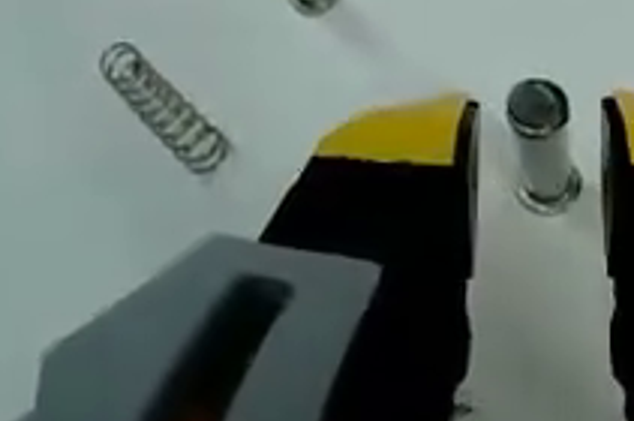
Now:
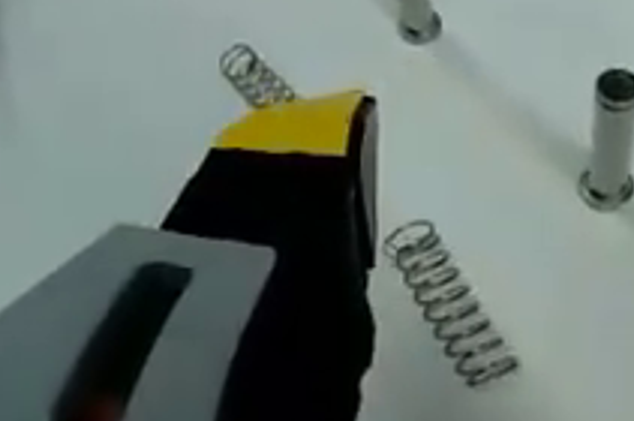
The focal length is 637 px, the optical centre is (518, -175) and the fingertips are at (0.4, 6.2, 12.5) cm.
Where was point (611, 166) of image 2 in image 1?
[548, 173]
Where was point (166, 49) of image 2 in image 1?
[51, 52]
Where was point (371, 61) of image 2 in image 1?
[264, 40]
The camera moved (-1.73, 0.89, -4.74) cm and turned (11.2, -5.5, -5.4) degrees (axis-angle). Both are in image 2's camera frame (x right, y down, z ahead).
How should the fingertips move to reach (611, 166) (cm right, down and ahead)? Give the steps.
In image 1: (548, 173)
Lens distortion: large, but it has little effect on this depth
Corrected for the turn = (548, 173) rotated by (-11.2, 5.5, 5.4) degrees = (574, 365)
Disparity in y = 365 - 166 = 199 px
Pixels from centre = 365 - (-175) = 540 px
Depth = (focal length * move down - pixels from centre * move ahead) / disparity = (637 * 0.89 - 540 * (-4.74)) / 199 = (566.93 - (-2559.6)) / 199 = 3126.53 / 199 = 15.7 cm
Right of the camera ~ 2.6 cm
Down from the camera ~ 9.5 cm
From the fingertips = (right, down, depth) - fingertips = (2.6, 9.5, 15.7) - (0.4, 6.2, 12.5) = (2.2, 3.3, 3.2) cm
Between the fingers? no
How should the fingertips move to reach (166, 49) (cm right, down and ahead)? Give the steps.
In image 1: (51, 52)
Lens distortion: large, but it has little effect on this depth
Corrected for the turn = (51, 52) rotated by (-11.2, 5.5, 5.4) degrees = (80, 138)
Disparity in y = 138 - 49 = 89 px
Pixels from centre = 138 - (-175) = 313 px
Depth = (focal length * move down - pixels from centre * move ahead) / disparity = (637 * 0.89 - 313 * (-4.74)) / 89 = (566.93 - (-1483.62)) / 89 = 2050.55 / 89 = 23.0 cm
Right of the camera ~ -15.0 cm
Down from the camera ~ 9.6 cm
From the fingertips = (right, down, depth) - fingertips = (-15.0, 9.6, 23.0) - (0.4, 6.2, 12.5) = (-15.4, 3.4, 10.5) cm
Between the fingers? no
